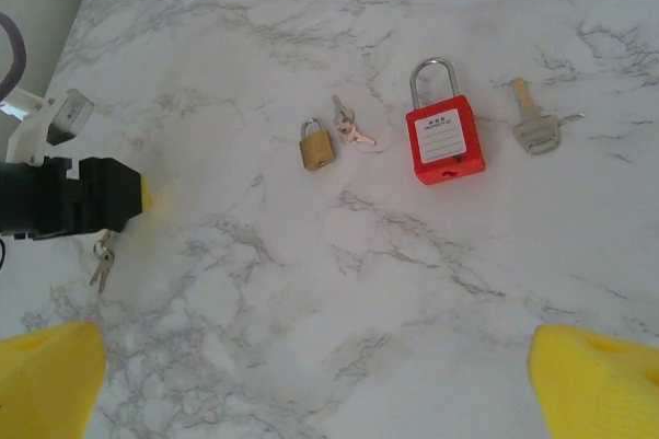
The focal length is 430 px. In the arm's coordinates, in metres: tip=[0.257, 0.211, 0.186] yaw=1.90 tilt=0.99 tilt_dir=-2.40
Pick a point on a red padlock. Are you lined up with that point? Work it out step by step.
Red padlock: at (446, 146)
Going straight down, the gripper lands at: (488, 368)
Error right in the picture: about 0.000 m
Error up in the picture: about 0.121 m
Picture right, in the arm's axes = (cos(yaw), sin(yaw)) = (cos(1.90), sin(1.90)) = (-0.323, 0.946)
Picture up, in the arm's axes = (-sin(yaw), cos(yaw)) = (-0.946, -0.323)
Move = error right * picture right + error up * picture up = 0.000 * (-0.323, 0.946) + 0.121 * (-0.946, -0.323) = (-0.114, -0.039) m
Goal = tip + move = (0.257, 0.211) + (-0.114, -0.039) = (0.143, 0.172) m
Length of the move = sqrt((-0.114)^2 + (-0.039)^2) = 0.120 m
Lined up (within 0.02 m)? 0.120 >= 0.02, so no
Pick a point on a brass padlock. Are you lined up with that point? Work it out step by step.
Brass padlock: at (316, 143)
Going straight down, the gripper lands at: (488, 368)
Error right in the picture: about -0.095 m
Error up in the picture: about 0.156 m
Picture right, in the arm's axes = (cos(yaw), sin(yaw)) = (cos(1.90), sin(1.90)) = (-0.323, 0.946)
Picture up, in the arm's axes = (-sin(yaw), cos(yaw)) = (-0.946, -0.323)
Move = error right * picture right + error up * picture up = -0.095 * (-0.323, 0.946) + 0.156 * (-0.946, -0.323) = (-0.117, -0.140) m
Goal = tip + move = (0.257, 0.211) + (-0.117, -0.140) = (0.140, 0.071) m
Length of the move = sqrt((-0.117)^2 + (-0.140)^2) = 0.182 m
Lined up (within 0.02 m)? 0.182 >= 0.02, so no
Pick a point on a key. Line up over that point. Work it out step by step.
Key: at (538, 131)
Going straight down, the gripper lands at: (488, 368)
Error right in the picture: about 0.049 m
Error up in the picture: about 0.126 m
Picture right, in the arm's axes = (cos(yaw), sin(yaw)) = (cos(1.90), sin(1.90)) = (-0.323, 0.946)
Picture up, in the arm's axes = (-sin(yaw), cos(yaw)) = (-0.946, -0.323)
Move = error right * picture right + error up * picture up = 0.049 * (-0.323, 0.946) + 0.126 * (-0.946, -0.323) = (-0.135, 0.006) m
Goal = tip + move = (0.257, 0.211) + (-0.135, 0.006) = (0.122, 0.217) m
Length of the move = sqrt((-0.135)^2 + 0.006^2) = 0.135 m
Lined up already (within 0.02 m)? 0.135 >= 0.02, so no
